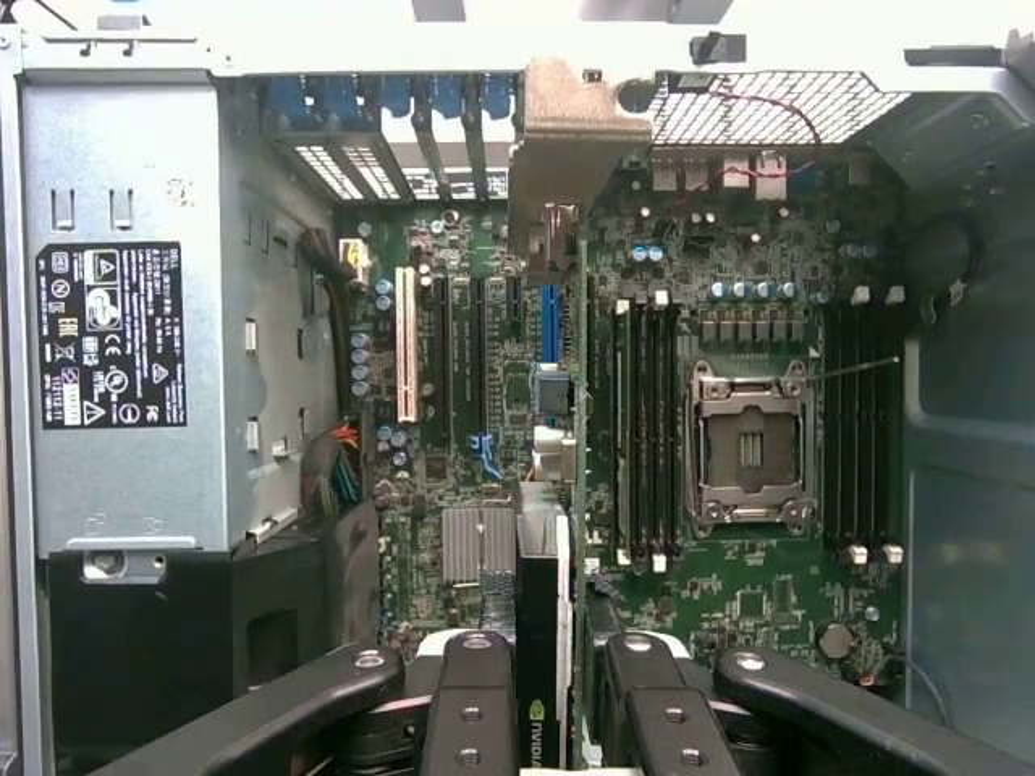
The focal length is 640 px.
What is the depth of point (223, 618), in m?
0.221
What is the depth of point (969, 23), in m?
0.232
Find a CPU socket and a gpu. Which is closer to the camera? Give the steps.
CPU socket: pixel (747, 445), depth ≈ 36.8 cm
Gpu: pixel (542, 639), depth ≈ 11.8 cm
Compare the depths: 11.8 < 36.8
Closer: gpu
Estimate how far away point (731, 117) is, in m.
0.294
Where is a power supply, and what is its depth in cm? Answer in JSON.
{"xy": [122, 324], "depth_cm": 21.9}
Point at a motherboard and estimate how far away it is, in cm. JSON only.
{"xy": [760, 607], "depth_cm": 37.3}
